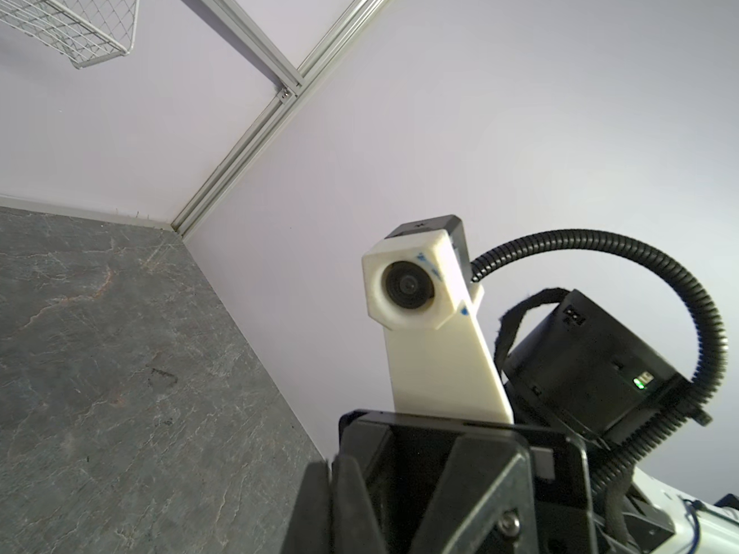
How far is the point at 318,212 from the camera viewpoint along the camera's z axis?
2.463ft

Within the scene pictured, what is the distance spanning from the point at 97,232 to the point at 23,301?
0.20 meters

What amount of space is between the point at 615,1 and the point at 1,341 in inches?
37.62

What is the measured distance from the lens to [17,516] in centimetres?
29.0

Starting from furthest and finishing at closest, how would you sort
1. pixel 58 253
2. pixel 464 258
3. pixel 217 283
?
1. pixel 217 283
2. pixel 58 253
3. pixel 464 258

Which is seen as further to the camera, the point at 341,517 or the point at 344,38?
the point at 344,38

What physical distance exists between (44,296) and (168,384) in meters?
0.19

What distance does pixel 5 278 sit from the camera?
1.318 ft

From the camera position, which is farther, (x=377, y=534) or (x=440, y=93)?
(x=440, y=93)

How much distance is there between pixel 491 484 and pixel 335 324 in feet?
2.06

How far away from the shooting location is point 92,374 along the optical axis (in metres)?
0.42

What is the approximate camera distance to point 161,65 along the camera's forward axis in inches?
20.84

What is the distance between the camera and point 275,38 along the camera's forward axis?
2.095 ft

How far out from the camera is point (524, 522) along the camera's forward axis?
11.6cm

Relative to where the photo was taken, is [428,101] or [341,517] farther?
[428,101]

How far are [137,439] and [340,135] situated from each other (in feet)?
1.93

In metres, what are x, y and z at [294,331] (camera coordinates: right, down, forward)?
(-0.151, 0.101, 0.742)

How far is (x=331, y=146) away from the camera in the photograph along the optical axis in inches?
29.47

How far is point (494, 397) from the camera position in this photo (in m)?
0.15

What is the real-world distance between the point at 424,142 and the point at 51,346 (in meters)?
0.64

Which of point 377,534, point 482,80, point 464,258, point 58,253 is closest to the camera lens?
point 377,534

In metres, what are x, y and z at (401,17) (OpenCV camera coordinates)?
(0.056, -0.460, 0.722)

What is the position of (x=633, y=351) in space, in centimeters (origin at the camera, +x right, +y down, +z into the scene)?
(12.0, 3.1, 19.2)
